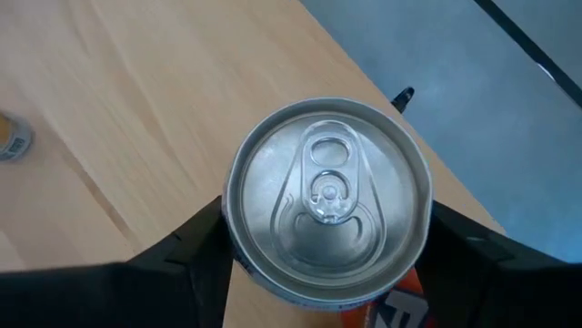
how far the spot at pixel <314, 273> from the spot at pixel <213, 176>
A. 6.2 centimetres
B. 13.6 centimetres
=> B.
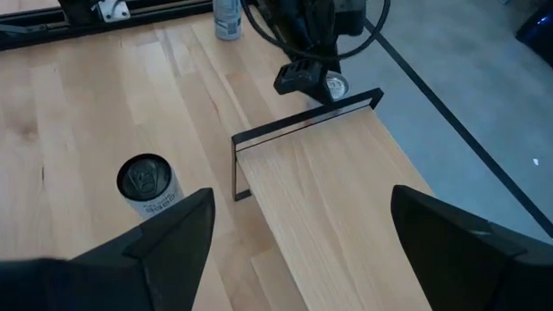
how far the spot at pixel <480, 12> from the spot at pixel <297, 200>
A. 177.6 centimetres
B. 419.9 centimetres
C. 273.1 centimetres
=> C.
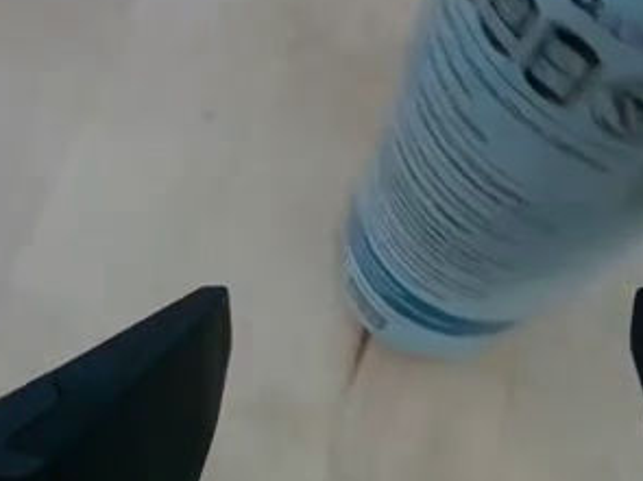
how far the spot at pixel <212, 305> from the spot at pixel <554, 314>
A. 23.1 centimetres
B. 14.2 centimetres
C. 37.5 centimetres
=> B.
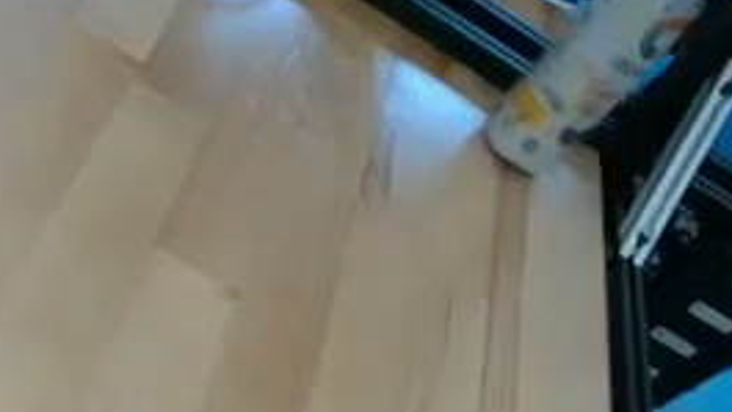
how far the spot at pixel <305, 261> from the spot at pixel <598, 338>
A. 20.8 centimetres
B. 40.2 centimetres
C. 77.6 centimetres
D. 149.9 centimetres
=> A.
